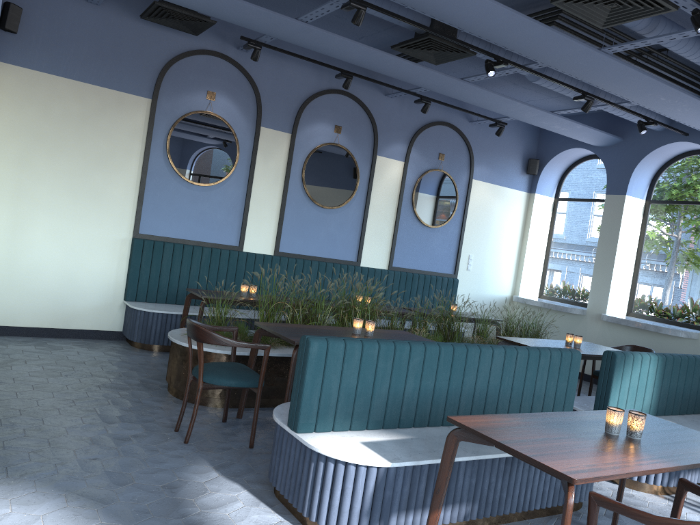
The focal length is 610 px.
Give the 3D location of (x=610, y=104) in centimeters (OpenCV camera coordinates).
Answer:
(298, -180, 693)

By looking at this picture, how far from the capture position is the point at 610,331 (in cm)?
842

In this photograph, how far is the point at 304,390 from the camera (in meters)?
3.11

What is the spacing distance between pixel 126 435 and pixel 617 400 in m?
3.52

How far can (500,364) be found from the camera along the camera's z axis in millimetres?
3846

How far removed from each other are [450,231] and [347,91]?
2.63 metres

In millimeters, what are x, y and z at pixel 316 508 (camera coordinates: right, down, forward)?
(-166, 1212, 2982)

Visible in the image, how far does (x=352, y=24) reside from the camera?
6885 mm

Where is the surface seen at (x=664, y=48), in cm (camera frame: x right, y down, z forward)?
(320, -217, 617)

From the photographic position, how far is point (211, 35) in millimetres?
6903

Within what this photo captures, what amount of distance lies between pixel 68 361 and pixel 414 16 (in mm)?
4537

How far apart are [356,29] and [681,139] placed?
4.45 m

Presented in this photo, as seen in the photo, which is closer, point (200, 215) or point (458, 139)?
point (200, 215)

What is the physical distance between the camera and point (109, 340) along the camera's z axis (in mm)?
6631

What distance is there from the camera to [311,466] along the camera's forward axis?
9.89 feet

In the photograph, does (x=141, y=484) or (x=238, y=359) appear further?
(x=238, y=359)

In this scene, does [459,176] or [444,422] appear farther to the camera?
[459,176]

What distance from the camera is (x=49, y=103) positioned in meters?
6.13

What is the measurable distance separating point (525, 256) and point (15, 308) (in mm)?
7277

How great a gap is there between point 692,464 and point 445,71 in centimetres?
650

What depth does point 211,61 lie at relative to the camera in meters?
6.94

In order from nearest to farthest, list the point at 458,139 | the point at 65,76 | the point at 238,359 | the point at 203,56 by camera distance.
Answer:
the point at 238,359, the point at 65,76, the point at 203,56, the point at 458,139

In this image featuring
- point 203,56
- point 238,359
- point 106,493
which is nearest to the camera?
point 106,493
